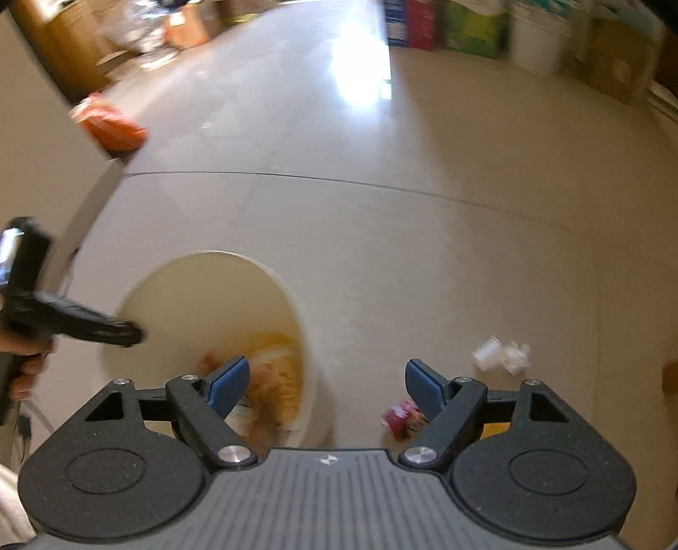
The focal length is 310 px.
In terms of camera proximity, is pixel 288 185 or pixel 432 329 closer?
pixel 432 329

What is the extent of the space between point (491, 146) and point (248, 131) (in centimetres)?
65.2

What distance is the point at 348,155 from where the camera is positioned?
0.674m

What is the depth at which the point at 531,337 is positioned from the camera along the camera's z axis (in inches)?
17.49

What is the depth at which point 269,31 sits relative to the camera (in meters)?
1.248

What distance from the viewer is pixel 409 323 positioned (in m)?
0.496

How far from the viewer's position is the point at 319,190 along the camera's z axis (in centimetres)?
64.5

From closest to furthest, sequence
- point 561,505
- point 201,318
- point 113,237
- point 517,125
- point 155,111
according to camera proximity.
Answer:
point 561,505
point 201,318
point 517,125
point 113,237
point 155,111

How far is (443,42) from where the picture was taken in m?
0.866

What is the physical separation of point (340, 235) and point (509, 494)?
0.567 metres

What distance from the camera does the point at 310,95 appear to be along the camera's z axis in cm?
82.0

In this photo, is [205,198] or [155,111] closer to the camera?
[205,198]

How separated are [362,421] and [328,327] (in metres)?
0.165

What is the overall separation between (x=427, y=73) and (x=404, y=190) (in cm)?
55.5

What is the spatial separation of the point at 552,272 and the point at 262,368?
542 mm

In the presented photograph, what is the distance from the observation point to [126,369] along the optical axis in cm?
30.4

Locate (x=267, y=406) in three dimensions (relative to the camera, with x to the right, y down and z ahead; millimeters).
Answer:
(-103, 177, 462)

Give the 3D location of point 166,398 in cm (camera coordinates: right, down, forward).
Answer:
(-5.2, 3.3, 8.4)

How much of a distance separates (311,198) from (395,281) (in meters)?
0.260

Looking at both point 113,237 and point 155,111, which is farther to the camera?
point 155,111

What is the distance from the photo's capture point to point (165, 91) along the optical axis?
3.751 feet

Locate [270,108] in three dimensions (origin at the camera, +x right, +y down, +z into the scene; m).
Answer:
(-0.191, -0.569, 0.831)

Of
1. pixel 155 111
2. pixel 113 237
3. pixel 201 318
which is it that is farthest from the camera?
pixel 155 111
